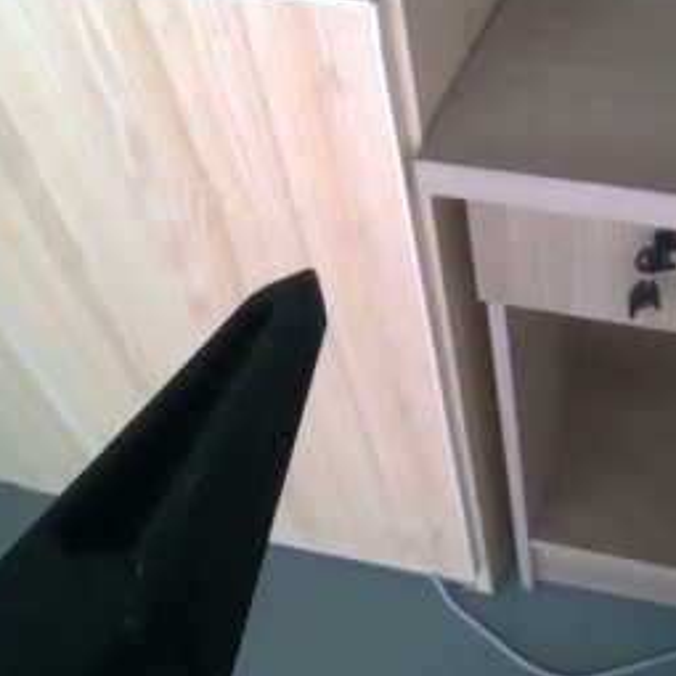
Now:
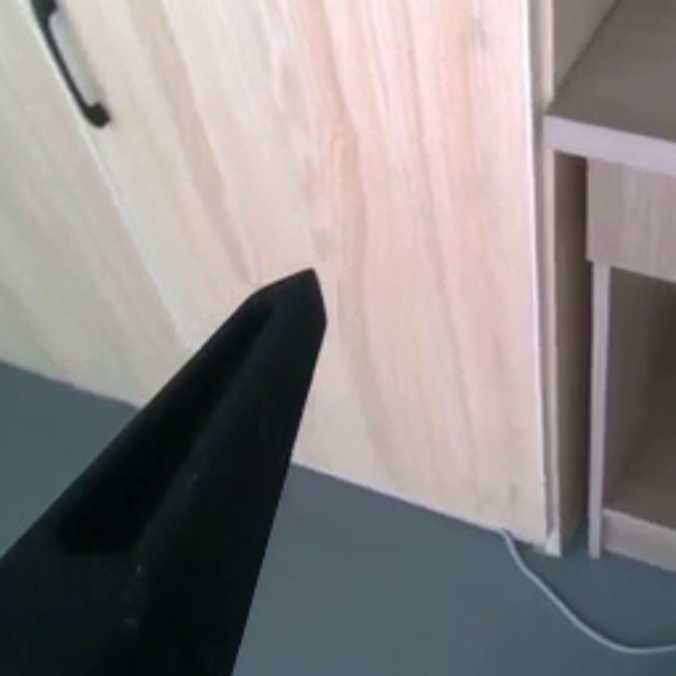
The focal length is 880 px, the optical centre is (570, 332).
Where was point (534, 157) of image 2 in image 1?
[409, 203]
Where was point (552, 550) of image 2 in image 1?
[483, 587]
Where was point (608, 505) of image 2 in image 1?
[535, 536]
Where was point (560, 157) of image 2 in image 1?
[437, 201]
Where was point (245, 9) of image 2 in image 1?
[77, 71]
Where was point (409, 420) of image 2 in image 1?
[317, 475]
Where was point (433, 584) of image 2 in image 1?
[363, 638]
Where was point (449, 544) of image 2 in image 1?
[376, 594]
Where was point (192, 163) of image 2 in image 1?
[44, 235]
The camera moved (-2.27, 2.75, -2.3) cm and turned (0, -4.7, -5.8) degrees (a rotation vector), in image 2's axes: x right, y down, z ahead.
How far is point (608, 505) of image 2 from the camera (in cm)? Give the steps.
Match in image 1: (535, 536)
Lens distortion: small
Corrected for the turn = (535, 536) rotated by (0, 4.7, 5.8) degrees = (587, 535)
Parallax in y = 535 - 505 = 30 px
Pixels from centre = 535 - 332 = 203 px
Depth = (focal length * move down - pixels from centre * move ahead) / parallax = (880 * 2.75 - 203 * (-2.3)) / 30 = (2420 - (-466.9)) / 30 = 2886.9 / 30 = 96.2 cm
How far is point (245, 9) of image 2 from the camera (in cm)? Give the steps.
Match in image 1: (77, 71)
Lens distortion: small
Corrected for the turn = (77, 71) rotated by (0, 4.7, 5.8) degrees = (195, 38)
Parallax in x = 195 - 245 = -50 px
Pixels from centre = 195 - 570 = -375 px
Depth = (focal length * move right - pixels from centre * move ahead) / parallax = (880 * (-2.27) - (-375) * (-2.3)) / (-50) = (-1997.6 - 862.5) / (-50) = -2860.1 / (-50) = 57.2 cm
